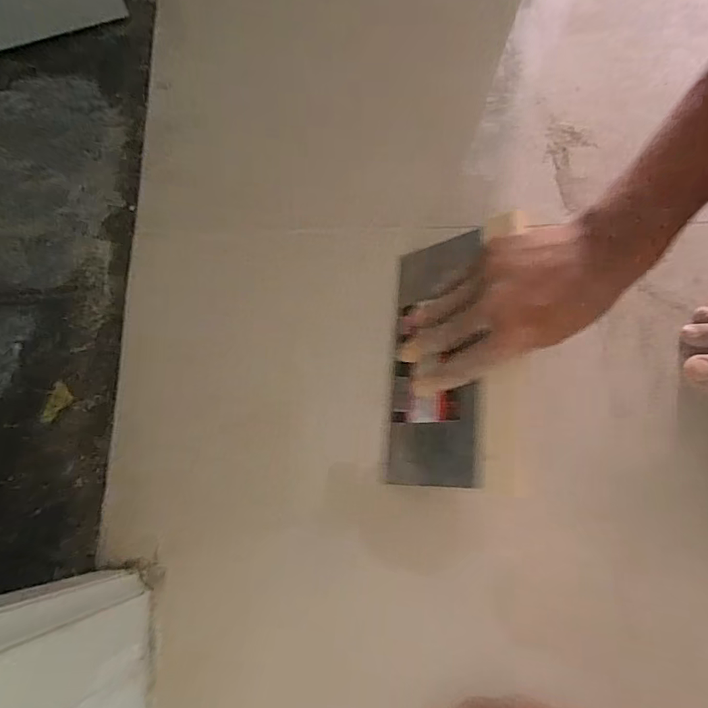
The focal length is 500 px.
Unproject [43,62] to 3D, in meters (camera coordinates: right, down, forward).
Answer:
(-0.329, -0.309, 0.532)

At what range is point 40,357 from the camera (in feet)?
1.45

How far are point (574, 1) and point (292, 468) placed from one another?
671mm

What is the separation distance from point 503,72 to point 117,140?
401 mm

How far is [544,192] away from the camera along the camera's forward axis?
18.77 inches

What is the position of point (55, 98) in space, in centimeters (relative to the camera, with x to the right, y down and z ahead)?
(-31.3, -26.8, 52.5)

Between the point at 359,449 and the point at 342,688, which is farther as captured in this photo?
the point at 359,449

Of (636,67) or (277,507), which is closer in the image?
(636,67)

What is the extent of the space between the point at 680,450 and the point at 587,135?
1.004ft

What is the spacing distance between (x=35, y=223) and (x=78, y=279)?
0.08m

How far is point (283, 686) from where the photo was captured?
1.837ft

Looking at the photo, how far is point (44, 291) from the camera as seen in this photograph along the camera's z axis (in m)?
0.46

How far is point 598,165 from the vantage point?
1.573 feet

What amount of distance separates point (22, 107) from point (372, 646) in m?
0.72

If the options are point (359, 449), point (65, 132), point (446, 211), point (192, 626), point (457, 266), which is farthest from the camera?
point (359, 449)

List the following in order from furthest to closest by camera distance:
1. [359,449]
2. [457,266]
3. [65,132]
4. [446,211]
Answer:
[359,449], [65,132], [446,211], [457,266]

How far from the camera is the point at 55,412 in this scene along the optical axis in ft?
1.41

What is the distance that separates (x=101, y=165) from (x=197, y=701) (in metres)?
0.56

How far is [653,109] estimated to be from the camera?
0.50m

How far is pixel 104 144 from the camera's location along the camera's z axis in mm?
512

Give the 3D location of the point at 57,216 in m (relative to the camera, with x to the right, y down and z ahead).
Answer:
(-0.288, -0.133, 0.485)

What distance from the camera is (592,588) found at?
64.9 centimetres

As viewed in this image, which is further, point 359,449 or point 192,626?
point 359,449
